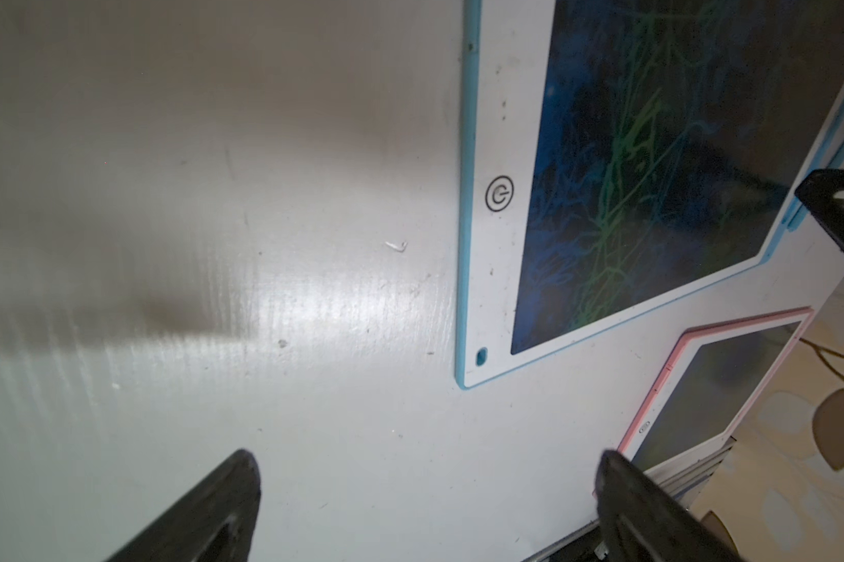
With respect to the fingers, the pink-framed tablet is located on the right.
